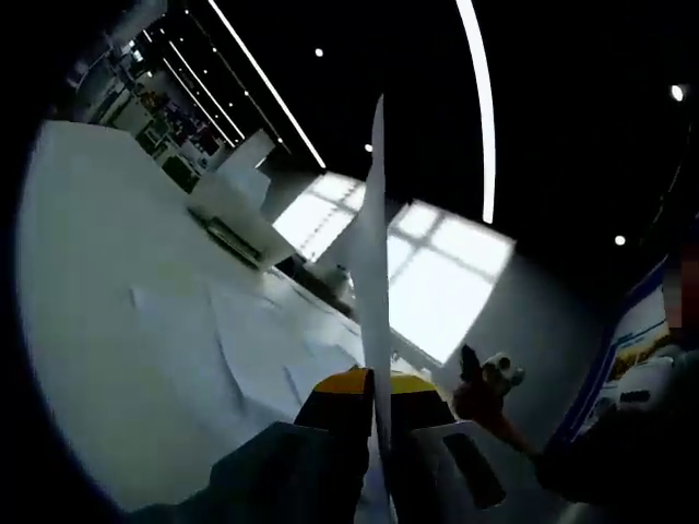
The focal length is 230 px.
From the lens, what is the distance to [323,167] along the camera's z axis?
447.5 cm

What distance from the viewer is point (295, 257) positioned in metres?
2.778

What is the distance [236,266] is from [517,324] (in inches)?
103.71

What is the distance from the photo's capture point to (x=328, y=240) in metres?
3.700

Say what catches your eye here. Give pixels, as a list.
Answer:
- white paper sheet (378, 252)
- white table (98, 273)

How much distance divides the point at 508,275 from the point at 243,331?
2.857 meters

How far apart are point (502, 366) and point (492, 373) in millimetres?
29

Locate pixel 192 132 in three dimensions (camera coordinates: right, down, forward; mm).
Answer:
(-4545, -3355, 3931)

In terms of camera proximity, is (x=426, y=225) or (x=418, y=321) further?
(x=426, y=225)

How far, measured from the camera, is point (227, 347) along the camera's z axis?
0.651 ft

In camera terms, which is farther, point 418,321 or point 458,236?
point 458,236

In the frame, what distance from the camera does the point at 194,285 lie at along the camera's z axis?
246mm

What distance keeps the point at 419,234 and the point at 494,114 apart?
201.1 centimetres

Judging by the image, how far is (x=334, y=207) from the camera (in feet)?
13.390

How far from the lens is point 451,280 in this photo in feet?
8.804

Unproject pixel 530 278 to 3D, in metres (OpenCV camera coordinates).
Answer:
(1.958, 0.200, 2.295)

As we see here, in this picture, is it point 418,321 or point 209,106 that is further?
point 209,106

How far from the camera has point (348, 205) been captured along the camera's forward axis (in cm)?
398.1
